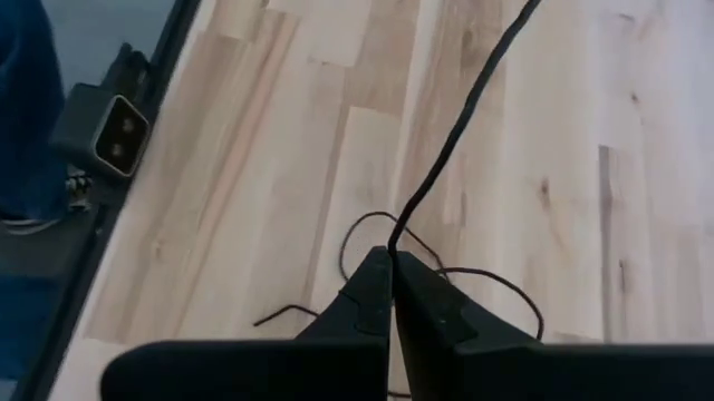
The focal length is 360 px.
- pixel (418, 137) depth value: 29 cm
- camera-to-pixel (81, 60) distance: 106 cm
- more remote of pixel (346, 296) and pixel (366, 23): pixel (366, 23)
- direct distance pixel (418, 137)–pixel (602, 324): 20 cm
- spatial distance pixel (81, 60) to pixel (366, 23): 115 cm
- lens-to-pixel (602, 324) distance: 27 cm
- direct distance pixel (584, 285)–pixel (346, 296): 28 cm
